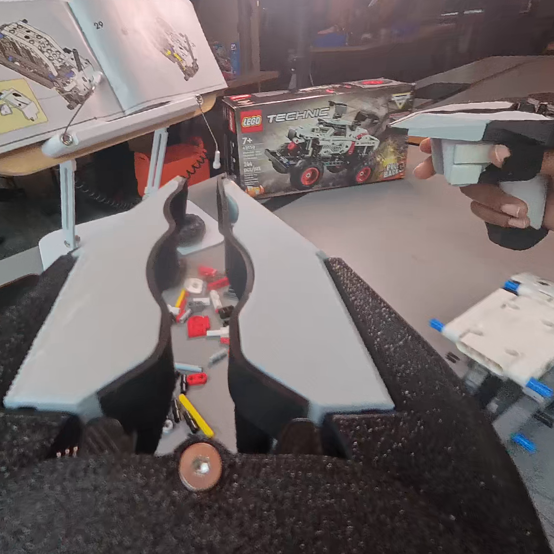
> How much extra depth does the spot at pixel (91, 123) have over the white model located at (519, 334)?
3.9 inches
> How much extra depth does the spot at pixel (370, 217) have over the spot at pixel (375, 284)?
4.6 inches
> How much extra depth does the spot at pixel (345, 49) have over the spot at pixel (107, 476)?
110.6 inches
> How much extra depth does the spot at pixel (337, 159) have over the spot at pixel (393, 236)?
3.5 inches
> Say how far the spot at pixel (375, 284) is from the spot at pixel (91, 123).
12.7 inches
